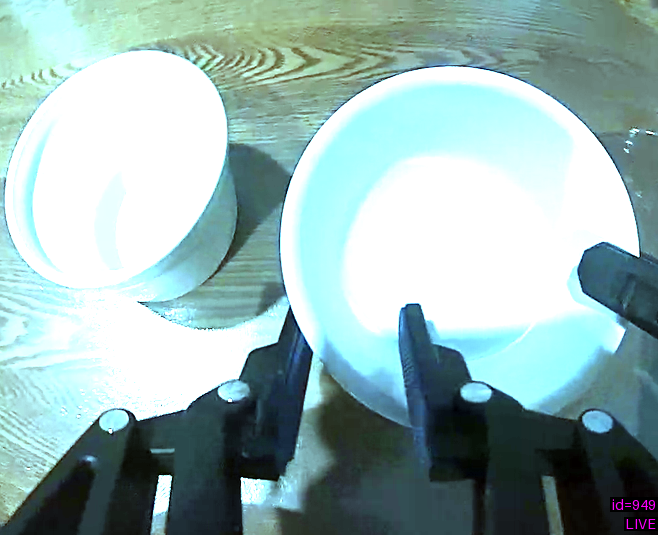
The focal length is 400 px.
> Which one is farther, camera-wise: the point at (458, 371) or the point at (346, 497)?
the point at (346, 497)
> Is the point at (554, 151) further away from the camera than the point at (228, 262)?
no
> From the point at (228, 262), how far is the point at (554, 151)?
approximately 13.8 centimetres
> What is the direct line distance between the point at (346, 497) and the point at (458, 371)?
approximately 9.1 centimetres
